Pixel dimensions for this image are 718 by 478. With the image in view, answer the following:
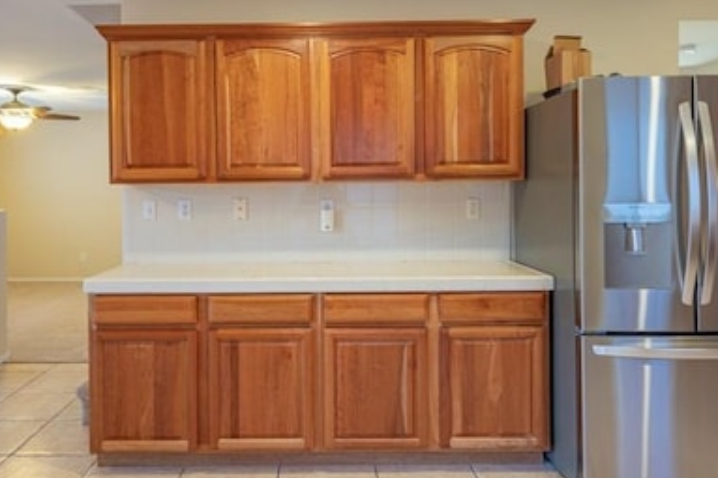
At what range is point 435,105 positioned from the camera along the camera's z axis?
4006 mm

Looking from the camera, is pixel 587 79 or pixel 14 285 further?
pixel 14 285

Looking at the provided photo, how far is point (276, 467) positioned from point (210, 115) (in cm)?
169

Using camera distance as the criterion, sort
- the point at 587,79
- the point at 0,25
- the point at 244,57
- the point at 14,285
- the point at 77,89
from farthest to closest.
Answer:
1. the point at 14,285
2. the point at 77,89
3. the point at 0,25
4. the point at 244,57
5. the point at 587,79

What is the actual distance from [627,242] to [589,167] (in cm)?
33

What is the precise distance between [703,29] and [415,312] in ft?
7.81

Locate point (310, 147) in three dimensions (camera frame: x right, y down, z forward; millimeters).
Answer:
(-235, -436, 3989)

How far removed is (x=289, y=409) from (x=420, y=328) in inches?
27.3

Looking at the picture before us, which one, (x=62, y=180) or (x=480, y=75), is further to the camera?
(x=62, y=180)

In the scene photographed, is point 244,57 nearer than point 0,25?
Yes

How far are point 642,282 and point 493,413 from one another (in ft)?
2.90

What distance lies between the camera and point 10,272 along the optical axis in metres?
11.2

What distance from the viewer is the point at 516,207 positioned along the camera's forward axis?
14.1ft

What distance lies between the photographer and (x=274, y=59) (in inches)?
157

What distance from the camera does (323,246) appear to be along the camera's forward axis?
434 centimetres

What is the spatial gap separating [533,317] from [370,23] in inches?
61.3

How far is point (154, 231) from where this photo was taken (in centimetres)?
431

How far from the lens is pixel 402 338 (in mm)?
3707

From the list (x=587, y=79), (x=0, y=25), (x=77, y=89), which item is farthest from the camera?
(x=77, y=89)

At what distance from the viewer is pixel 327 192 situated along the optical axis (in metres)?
4.33

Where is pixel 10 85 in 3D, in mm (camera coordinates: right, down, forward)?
(-3325, -1463, 7853)

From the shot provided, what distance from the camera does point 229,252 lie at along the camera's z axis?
431 centimetres

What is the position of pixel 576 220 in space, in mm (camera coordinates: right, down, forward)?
(877, -72, 3414)
